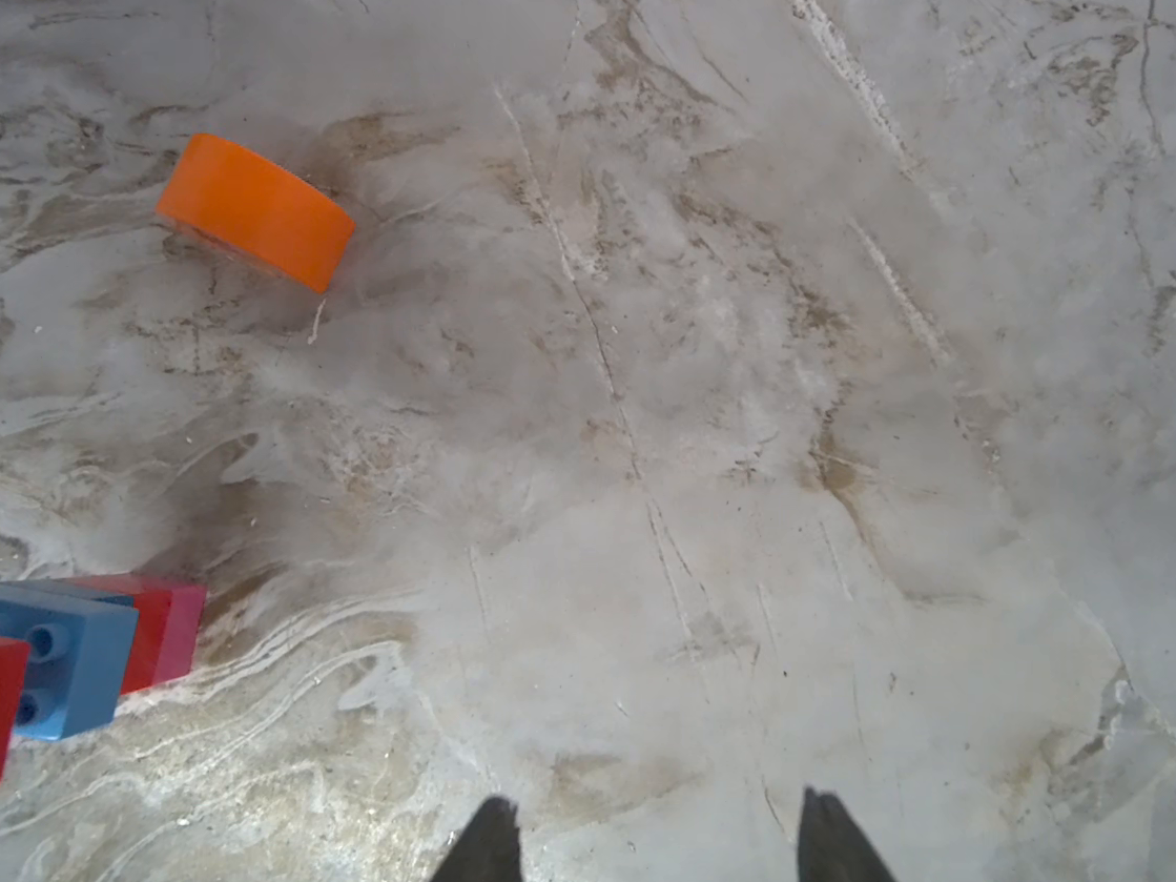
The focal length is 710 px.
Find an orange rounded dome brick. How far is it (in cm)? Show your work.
Location: (249, 204)
Endpoints: (239, 251), (280, 168)
Apparent size = sqrt((280 - 239)^2 + (251 - 168)^2) = 93 px
Physical size ≈ 3.2 cm
Distance from the camera = focal length * physical size / apparent size = 710 * 3.2 / 93 = 24.4 cm
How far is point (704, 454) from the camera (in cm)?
28.2
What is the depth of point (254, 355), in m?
0.284
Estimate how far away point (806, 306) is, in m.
0.291
